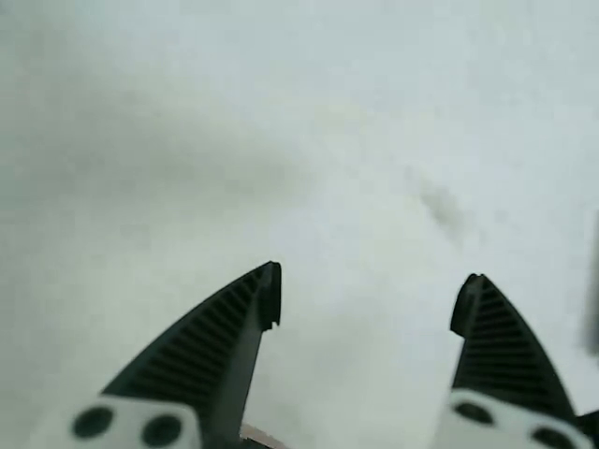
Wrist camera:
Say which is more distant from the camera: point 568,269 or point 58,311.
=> Point 58,311
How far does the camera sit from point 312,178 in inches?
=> 7.8in
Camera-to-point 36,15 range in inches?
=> 6.9in
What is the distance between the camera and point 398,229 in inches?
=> 8.1in
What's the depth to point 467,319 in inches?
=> 4.2in
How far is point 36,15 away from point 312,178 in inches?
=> 5.3in
